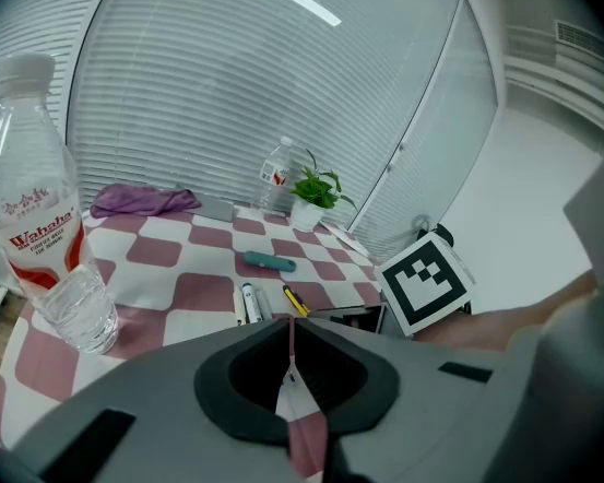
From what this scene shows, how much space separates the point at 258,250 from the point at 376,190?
625 mm

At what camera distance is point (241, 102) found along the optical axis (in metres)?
0.338

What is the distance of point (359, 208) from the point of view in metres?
0.750

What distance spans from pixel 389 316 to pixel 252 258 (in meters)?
0.231

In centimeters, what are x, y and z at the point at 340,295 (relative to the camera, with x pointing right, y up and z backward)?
(8.1, -11.3, -33.4)

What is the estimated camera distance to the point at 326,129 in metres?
0.478

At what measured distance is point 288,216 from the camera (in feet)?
1.837

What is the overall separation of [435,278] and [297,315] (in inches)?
7.76

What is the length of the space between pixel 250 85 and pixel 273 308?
527 millimetres

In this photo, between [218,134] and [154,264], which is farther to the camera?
[218,134]

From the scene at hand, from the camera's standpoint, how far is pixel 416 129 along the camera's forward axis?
60.5 centimetres

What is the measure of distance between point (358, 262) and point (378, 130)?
1.713 feet

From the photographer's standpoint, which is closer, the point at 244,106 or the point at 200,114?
the point at 200,114

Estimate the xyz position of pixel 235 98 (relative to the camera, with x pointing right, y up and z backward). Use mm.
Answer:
(-169, 375, -326)

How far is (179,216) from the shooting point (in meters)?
0.305

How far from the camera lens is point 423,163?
767 mm

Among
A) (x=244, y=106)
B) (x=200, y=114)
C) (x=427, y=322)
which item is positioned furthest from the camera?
(x=244, y=106)

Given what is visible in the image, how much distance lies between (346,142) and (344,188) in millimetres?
185

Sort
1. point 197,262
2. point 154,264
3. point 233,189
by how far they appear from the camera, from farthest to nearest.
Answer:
1. point 233,189
2. point 197,262
3. point 154,264

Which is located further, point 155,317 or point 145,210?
point 145,210

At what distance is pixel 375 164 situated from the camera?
0.646 m

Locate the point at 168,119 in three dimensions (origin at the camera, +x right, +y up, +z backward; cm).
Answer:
(-33.6, 31.2, -28.2)

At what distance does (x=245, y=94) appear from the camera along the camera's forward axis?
0.329 metres
